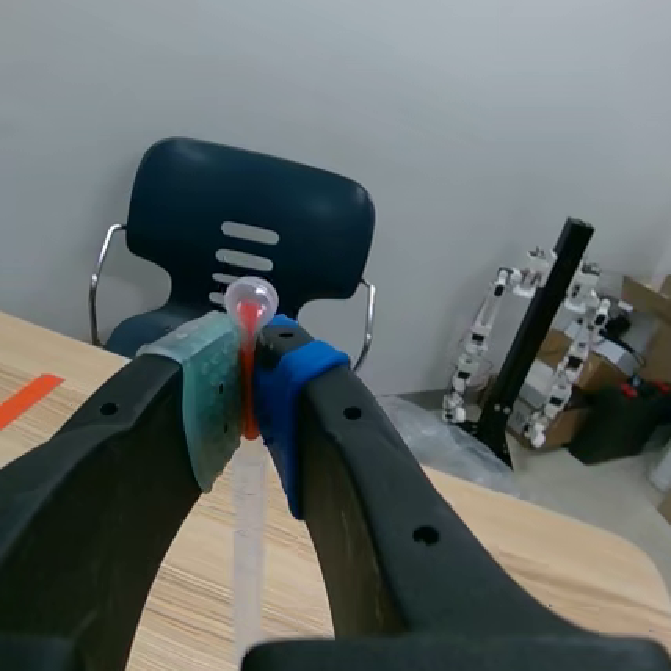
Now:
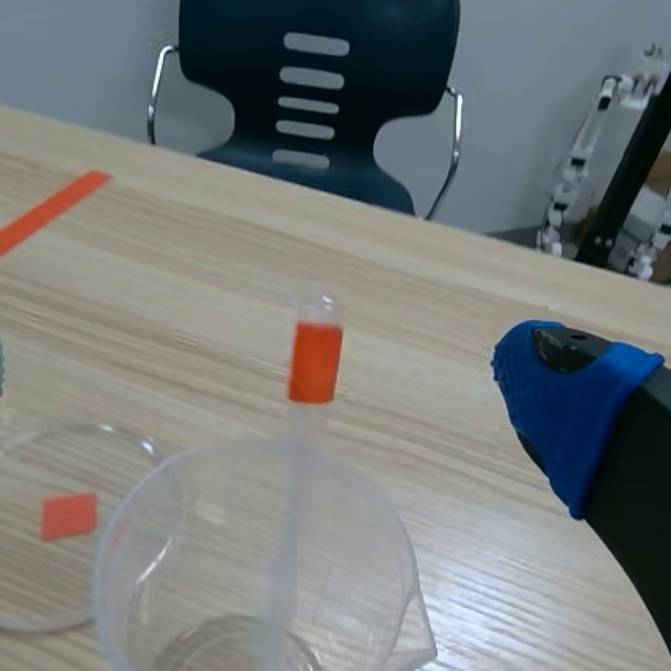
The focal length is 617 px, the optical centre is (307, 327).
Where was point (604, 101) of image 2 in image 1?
[499, 288]
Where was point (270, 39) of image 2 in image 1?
[209, 226]
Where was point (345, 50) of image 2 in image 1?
[275, 240]
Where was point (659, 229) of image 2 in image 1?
[549, 400]
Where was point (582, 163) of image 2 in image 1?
[482, 339]
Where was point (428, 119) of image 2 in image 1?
[345, 302]
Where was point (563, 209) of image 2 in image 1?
[466, 377]
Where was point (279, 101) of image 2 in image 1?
[213, 276]
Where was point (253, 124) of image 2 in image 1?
[187, 293]
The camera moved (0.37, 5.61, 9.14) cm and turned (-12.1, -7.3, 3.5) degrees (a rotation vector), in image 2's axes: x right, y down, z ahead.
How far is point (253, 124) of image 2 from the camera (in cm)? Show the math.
Same point in image 1: (187, 293)
Lens distortion: small
Without the rotation = (187, 293) rotated by (12.1, 7.3, -3.5) degrees = (259, 166)
Disparity in y = 166 - 124 = 42 px
Pixels from centre = 166 - 327 = -161 px
Depth = (focal length * move down - pixels from centre * move ahead) / disparity = (617 * 5.61 - (-161) * 9.14) / 42 = (3461.37 - (-1471.54)) / 42 = 4932.91 / 42 = 117.5 cm
